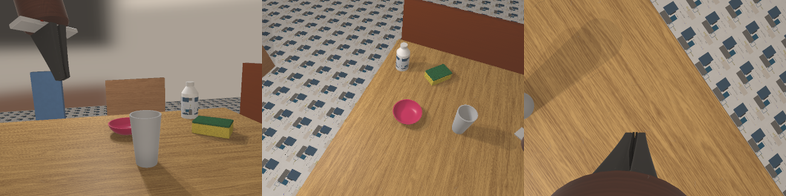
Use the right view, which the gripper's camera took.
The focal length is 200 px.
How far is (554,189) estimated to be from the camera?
1.073ft

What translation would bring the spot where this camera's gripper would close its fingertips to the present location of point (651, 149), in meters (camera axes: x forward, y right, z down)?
(0.204, 0.008, 0.060)

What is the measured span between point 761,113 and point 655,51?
50.05 inches

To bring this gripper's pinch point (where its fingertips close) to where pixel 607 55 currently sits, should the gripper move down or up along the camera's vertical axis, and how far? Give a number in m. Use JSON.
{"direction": "up", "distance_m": 0.108}

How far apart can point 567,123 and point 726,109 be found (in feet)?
3.94

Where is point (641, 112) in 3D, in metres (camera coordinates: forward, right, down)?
(0.352, -0.023, 0.026)

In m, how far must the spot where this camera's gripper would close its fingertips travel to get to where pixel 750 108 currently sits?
1.40

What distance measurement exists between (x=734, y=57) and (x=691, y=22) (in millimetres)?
393

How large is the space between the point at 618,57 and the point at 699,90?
0.16 m

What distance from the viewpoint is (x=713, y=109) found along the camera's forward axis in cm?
36.6

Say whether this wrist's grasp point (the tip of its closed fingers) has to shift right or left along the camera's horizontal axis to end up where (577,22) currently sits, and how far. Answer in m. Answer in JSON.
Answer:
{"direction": "left", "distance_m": 0.123}

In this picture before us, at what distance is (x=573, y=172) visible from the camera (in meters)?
0.33

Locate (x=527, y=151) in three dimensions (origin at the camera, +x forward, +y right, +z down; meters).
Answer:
(0.327, -0.210, 0.088)

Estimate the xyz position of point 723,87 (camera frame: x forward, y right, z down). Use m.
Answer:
(1.359, 0.470, -0.072)

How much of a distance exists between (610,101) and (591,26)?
5.47 inches

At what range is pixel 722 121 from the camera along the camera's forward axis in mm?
367

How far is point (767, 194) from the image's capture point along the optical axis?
366 millimetres

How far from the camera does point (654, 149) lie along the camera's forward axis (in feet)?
1.15

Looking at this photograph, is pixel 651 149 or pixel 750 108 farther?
pixel 750 108

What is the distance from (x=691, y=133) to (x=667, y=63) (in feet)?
0.45

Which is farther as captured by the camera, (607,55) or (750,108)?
(750,108)

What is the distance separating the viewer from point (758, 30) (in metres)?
1.42

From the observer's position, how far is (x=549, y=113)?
13.17 inches

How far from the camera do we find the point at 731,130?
0.37 meters
